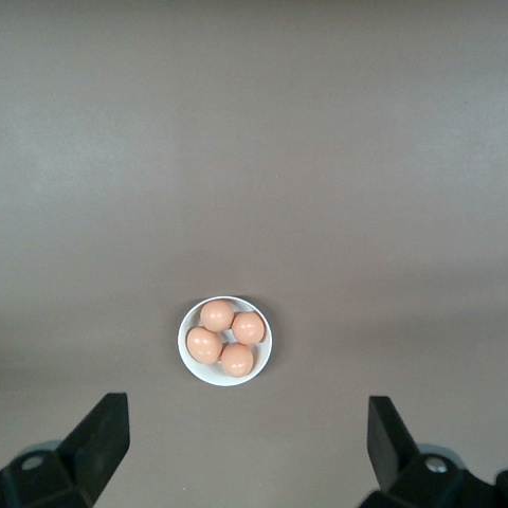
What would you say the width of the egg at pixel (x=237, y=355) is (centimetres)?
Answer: 4.0 cm
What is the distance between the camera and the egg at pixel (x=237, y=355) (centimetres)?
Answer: 51.6 cm
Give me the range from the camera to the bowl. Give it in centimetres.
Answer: 53.3 cm
